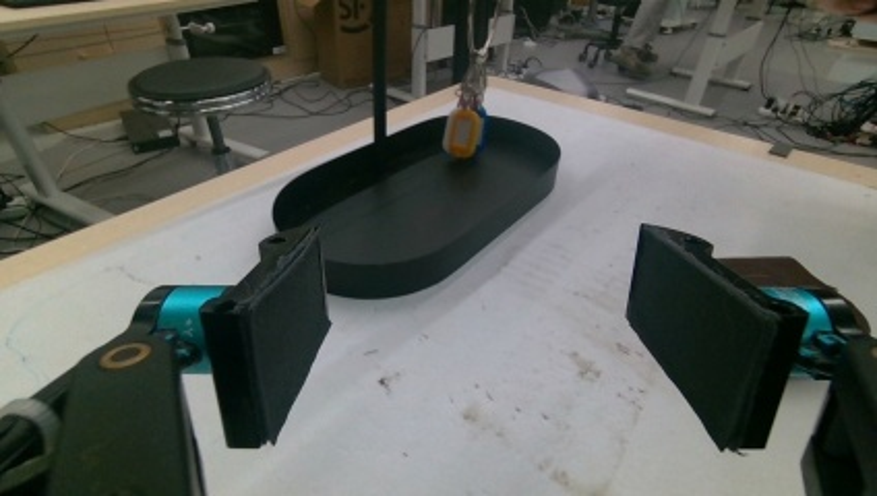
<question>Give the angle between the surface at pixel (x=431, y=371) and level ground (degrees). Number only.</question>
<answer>0</answer>
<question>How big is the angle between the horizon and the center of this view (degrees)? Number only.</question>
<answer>37</answer>
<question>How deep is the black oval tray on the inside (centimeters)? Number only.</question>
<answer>2.7</answer>
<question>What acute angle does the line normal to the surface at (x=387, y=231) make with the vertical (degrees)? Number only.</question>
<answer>1</answer>
